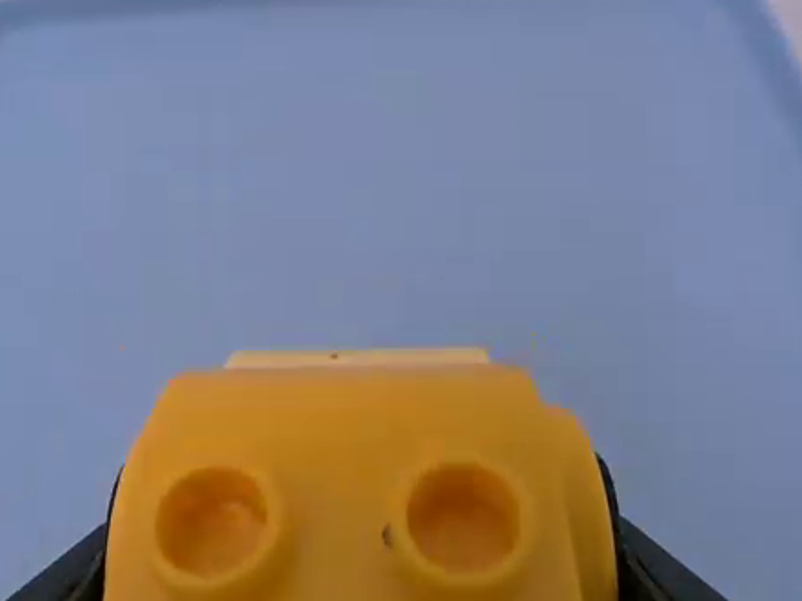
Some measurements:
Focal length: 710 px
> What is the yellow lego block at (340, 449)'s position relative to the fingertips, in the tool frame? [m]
0.003 m left, 0.025 m up and 0.008 m back
